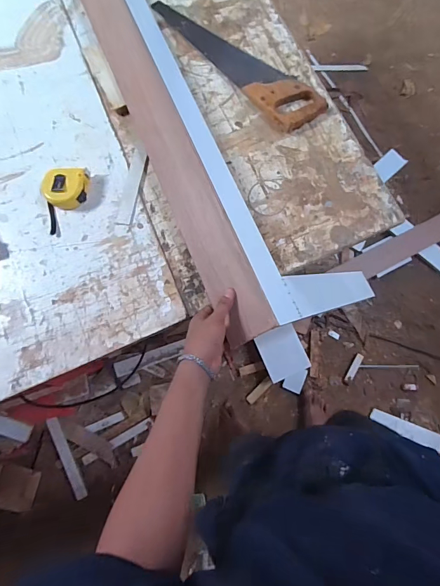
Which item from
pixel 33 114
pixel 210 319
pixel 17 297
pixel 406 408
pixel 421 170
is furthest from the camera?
pixel 421 170

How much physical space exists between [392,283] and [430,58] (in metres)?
1.305

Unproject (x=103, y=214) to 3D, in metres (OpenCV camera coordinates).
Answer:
(-0.218, -0.153, 0.714)

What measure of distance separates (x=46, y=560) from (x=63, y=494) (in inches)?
7.78

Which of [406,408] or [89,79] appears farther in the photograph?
[406,408]

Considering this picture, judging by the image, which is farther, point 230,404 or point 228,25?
point 230,404

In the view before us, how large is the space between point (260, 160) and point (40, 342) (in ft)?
1.715

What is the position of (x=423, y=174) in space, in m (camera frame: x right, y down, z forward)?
(0.890, -0.522, 1.514)

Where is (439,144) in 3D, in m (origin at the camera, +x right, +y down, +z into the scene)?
(0.960, -0.648, 1.494)

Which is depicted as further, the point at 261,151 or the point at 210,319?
the point at 261,151

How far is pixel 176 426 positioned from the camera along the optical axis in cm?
46.5

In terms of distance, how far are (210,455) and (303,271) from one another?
76.5cm

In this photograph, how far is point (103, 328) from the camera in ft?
2.209

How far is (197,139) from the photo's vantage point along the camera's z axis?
0.659 metres

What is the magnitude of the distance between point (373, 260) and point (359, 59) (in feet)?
3.373

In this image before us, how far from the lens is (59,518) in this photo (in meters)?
1.459

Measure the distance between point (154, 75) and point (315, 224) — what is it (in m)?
0.425

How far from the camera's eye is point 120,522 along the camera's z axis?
0.403 m

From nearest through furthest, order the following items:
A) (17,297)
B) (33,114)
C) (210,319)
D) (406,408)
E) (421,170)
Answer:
(210,319) < (17,297) < (33,114) < (406,408) < (421,170)

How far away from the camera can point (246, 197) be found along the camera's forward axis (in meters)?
0.698

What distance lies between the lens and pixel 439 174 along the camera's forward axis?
1.517 meters

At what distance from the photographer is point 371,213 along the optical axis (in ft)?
2.187

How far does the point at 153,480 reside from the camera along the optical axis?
0.425 m
